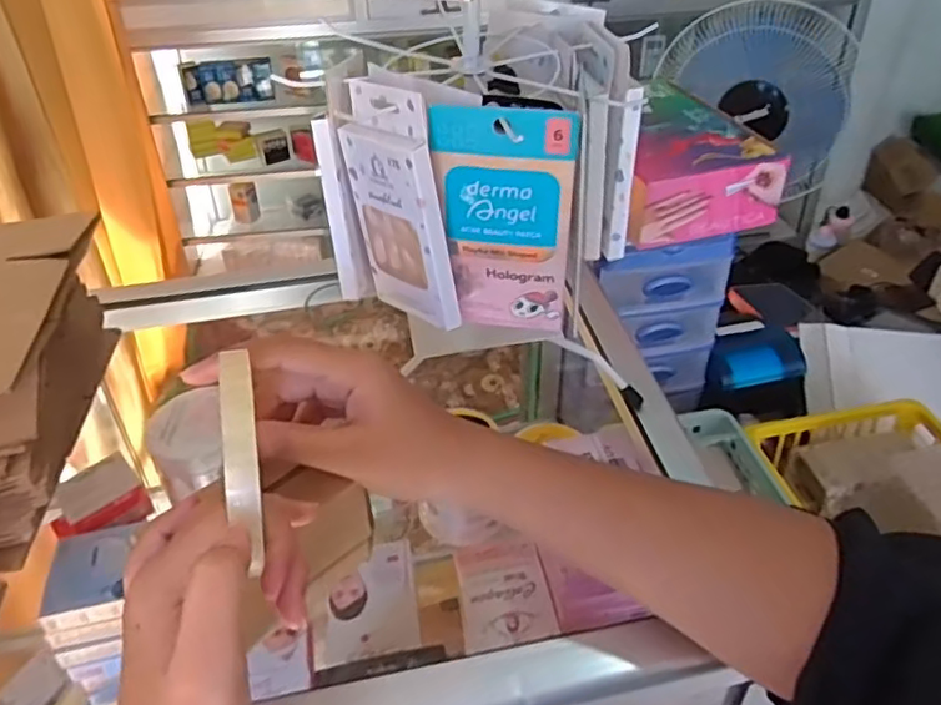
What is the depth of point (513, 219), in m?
0.404
